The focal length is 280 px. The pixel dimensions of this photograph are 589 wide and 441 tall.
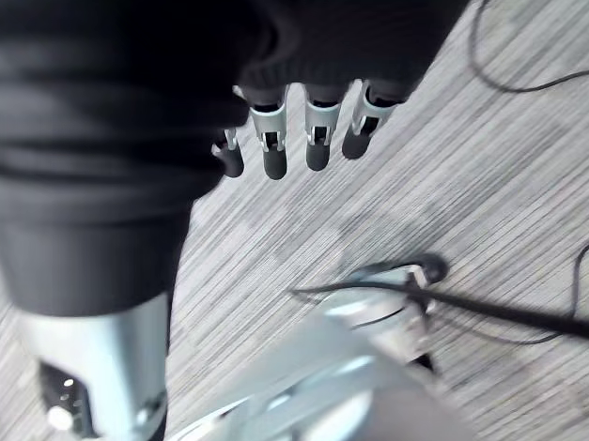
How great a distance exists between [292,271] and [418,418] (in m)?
0.44

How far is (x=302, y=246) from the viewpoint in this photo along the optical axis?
0.66m

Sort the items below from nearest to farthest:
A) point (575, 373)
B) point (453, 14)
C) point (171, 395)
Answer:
point (453, 14) → point (575, 373) → point (171, 395)

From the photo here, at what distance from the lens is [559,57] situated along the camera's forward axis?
513 millimetres

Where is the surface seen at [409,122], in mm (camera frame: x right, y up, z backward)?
(229, 197, -589)

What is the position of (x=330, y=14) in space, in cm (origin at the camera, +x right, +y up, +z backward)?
(0.6, 3.6, -5.1)

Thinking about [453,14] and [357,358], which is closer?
[453,14]

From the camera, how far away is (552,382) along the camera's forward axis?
52.4 centimetres

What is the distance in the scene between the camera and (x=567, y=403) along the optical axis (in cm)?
51.3

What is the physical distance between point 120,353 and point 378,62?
0.323ft

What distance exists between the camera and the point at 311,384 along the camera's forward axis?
0.24m

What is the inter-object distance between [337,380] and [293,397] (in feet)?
0.13

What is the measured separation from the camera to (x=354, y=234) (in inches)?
24.31

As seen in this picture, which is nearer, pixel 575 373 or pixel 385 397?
pixel 385 397

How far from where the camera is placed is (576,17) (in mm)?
505

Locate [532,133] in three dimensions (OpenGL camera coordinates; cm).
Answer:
(42.0, 15.4, -52.4)

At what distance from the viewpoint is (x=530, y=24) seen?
0.53m

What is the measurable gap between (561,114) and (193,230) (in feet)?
2.65

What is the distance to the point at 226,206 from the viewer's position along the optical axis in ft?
2.39

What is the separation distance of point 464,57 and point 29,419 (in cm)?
180.5

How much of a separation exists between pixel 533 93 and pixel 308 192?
442 millimetres

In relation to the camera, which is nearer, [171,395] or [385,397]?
[385,397]

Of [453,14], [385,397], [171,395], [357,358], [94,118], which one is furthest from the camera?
[171,395]
